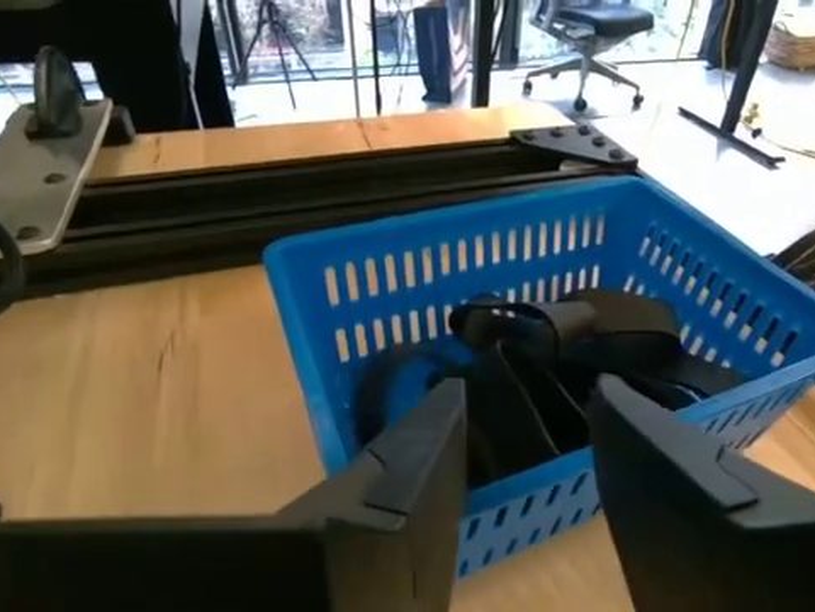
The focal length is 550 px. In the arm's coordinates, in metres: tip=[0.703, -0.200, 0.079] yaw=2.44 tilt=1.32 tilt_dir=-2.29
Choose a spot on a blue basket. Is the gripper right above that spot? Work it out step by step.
Blue basket: pixel (372, 279)
Spot straight below the gripper: (522, 488)
Offset right in the picture: about -0.050 m
Offset up in the picture: about 0.096 m
Picture right, in the arm's axes = (cos(yaw), sin(yaw)) = (cos(2.44), sin(2.44)) = (-0.764, 0.645)
Picture up, in the arm's axes = (-sin(yaw), cos(yaw)) = (-0.645, -0.764)
Move = offset right * picture right + offset up * picture up = -0.050 * (-0.764, 0.645) + 0.096 * (-0.645, -0.764) = (-0.024, -0.106) m
Target = tip + move = (0.703, -0.200) + (-0.024, -0.106) = (0.679, -0.306) m
Length of the move = sqrt((-0.024)^2 + (-0.106)^2) = 0.109 m
Lined up (within 0.02 m)? 0.109 >= 0.02, so no
